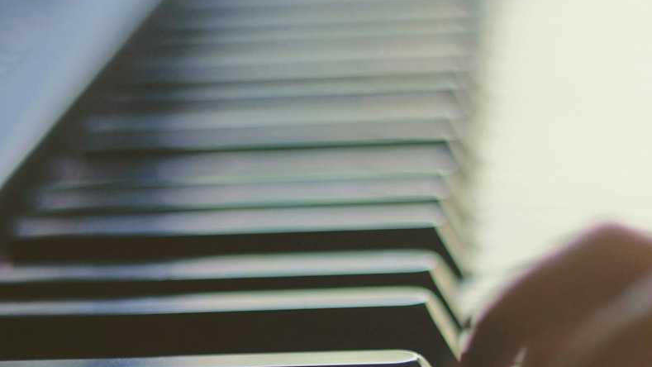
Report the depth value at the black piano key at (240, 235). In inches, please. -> That's 13.0 inches.
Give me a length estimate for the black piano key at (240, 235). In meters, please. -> I'd guess 0.087 meters.
